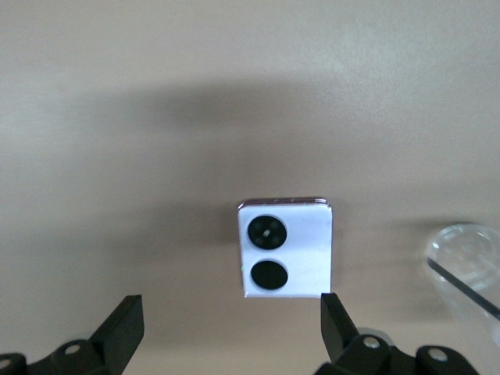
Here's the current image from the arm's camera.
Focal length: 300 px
Tell me the width of the phone at pixel (285, 232) in the real world. 3.0 inches.
